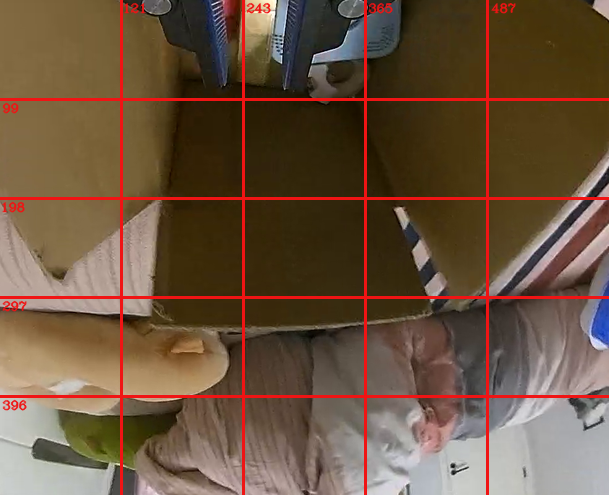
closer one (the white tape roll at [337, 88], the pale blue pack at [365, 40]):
the pale blue pack
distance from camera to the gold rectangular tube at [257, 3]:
0.173m
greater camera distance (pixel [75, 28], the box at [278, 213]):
the box at [278, 213]
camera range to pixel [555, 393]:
0.597m
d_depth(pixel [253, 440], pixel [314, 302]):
0.340m
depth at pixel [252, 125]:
0.223m
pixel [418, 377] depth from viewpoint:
0.608m
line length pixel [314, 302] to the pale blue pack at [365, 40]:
0.149m
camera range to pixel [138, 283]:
0.296m
